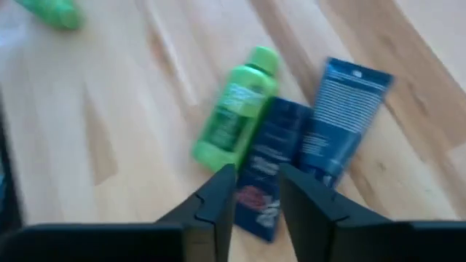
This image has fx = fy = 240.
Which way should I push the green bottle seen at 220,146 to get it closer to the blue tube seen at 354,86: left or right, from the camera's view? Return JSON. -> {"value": "right"}
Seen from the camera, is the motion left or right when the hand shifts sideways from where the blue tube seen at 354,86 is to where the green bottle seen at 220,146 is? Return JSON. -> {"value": "left"}
